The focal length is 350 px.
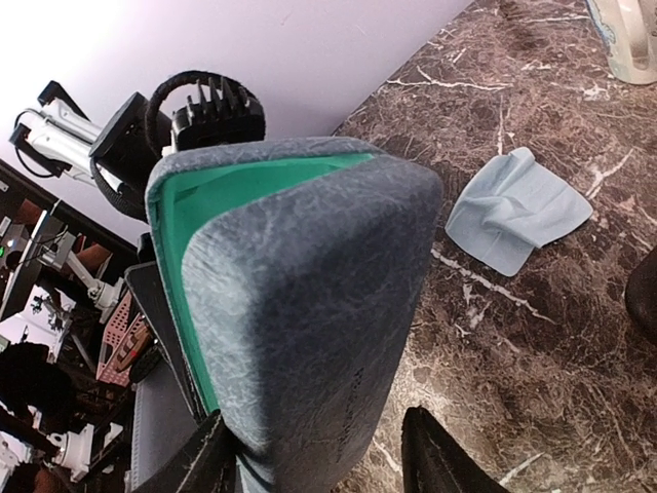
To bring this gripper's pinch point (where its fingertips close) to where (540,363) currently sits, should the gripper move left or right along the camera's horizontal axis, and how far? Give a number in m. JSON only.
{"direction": "right", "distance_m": 0.163}

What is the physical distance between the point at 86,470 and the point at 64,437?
11.7 centimetres

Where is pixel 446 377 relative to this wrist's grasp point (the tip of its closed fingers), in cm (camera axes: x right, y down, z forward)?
(10.5, 5.6, 17.2)

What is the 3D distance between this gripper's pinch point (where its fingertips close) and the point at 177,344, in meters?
0.078

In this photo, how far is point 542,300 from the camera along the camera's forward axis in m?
0.237

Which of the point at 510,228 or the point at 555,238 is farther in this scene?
the point at 510,228

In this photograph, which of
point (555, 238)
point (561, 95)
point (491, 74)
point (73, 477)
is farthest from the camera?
point (73, 477)

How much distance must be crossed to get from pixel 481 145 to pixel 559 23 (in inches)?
10.15

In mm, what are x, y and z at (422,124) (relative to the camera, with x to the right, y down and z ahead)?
(147, -173, 464)

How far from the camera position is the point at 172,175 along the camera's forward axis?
2.90 inches

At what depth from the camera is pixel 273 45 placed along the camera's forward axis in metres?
0.582

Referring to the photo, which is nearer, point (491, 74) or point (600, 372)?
point (600, 372)

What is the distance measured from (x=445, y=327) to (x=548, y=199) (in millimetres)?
151

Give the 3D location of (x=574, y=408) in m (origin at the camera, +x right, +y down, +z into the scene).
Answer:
(0.174, 0.110, 0.179)

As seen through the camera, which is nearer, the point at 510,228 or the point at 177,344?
the point at 177,344

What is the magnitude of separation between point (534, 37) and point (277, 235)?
54.2 centimetres

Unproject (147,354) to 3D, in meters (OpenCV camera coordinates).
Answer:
(-0.365, 0.229, 0.665)

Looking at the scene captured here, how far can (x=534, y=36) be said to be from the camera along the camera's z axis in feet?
1.245

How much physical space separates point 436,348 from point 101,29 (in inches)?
28.76

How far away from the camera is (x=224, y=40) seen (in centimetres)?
55.6

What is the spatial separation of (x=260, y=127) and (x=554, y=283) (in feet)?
0.808

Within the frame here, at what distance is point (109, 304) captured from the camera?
3.811 feet

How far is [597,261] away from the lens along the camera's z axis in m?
0.214

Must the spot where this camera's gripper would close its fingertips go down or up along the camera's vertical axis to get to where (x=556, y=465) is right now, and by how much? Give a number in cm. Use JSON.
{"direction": "down", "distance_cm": 9.4}

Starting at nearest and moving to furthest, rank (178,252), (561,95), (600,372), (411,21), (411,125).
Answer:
(178,252)
(600,372)
(561,95)
(411,125)
(411,21)

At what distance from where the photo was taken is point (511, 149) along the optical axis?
330mm

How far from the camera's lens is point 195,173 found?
0.075 metres
